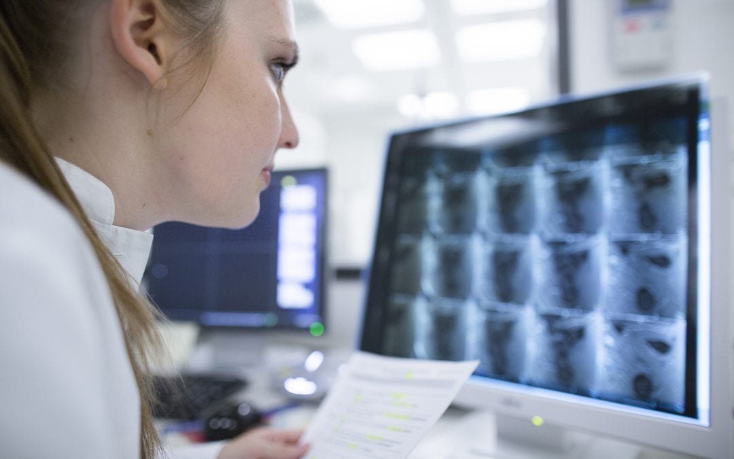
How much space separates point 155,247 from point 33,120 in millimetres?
917

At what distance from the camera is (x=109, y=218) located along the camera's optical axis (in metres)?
0.46

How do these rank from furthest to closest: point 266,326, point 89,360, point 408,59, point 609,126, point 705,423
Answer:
point 408,59
point 266,326
point 609,126
point 705,423
point 89,360

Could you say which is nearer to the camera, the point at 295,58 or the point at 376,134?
the point at 295,58

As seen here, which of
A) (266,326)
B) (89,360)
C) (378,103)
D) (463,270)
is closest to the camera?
(89,360)

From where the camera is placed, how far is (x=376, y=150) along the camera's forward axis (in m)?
6.48

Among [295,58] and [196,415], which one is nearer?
[295,58]

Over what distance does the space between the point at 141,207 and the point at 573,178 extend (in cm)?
57

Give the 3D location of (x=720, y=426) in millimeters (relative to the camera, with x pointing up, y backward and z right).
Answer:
(-206, -476, 369)

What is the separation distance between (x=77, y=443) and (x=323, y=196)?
94cm

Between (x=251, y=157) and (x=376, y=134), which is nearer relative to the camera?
(x=251, y=157)

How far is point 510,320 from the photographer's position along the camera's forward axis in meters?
0.67

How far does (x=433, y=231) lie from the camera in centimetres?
78

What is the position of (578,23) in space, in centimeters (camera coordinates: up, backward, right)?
(48, -107, 50)

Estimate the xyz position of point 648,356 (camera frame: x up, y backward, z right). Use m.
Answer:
(-0.15, -0.54, 0.33)

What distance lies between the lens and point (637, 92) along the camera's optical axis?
1.89 ft

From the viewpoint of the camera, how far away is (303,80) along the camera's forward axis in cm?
508

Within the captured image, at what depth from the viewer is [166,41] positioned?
1.58 ft

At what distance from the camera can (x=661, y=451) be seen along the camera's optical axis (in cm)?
63

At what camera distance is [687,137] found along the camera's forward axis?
0.54 m

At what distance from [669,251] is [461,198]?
30cm

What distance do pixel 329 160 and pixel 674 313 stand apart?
5664mm

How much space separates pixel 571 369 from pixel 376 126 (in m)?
6.22
